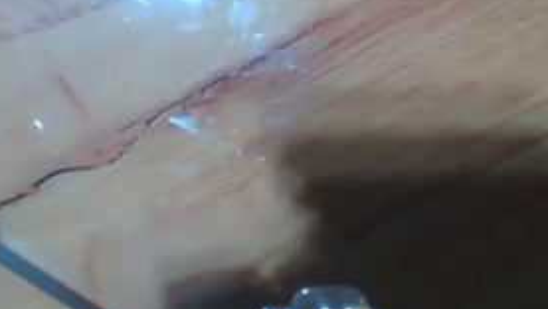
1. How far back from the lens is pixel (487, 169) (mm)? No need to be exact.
340
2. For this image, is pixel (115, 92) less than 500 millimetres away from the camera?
Yes.
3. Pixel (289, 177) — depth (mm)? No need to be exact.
337
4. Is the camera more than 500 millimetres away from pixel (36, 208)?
No.
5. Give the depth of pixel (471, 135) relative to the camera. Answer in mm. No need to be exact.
338
